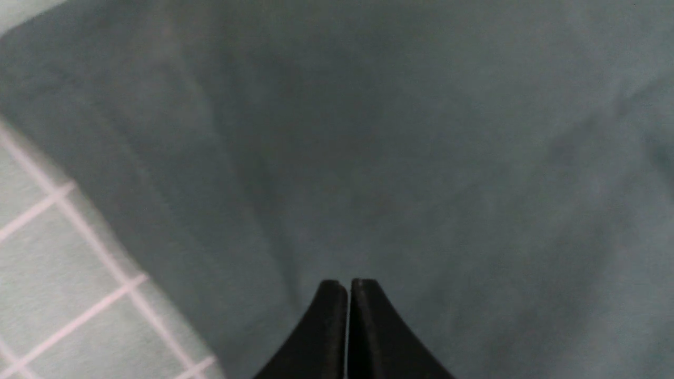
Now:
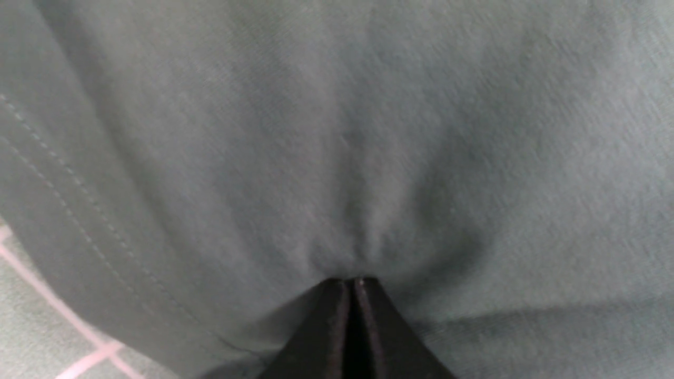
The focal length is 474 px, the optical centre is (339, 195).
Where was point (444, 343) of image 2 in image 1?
out of view
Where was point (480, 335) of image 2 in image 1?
out of view
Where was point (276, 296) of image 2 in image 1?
out of view
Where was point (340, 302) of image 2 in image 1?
on the gripper
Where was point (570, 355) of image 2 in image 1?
out of view
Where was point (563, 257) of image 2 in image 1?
out of view
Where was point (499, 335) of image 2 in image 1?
out of view
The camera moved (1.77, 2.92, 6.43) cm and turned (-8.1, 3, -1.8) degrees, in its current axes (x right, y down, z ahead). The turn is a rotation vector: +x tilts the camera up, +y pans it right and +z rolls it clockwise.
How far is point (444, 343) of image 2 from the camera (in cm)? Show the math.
Match in image 1: out of view, so can't triangulate
Depth: about 11.6 cm
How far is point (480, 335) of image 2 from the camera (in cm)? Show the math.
Match in image 1: out of view, so can't triangulate
Depth: about 11.5 cm
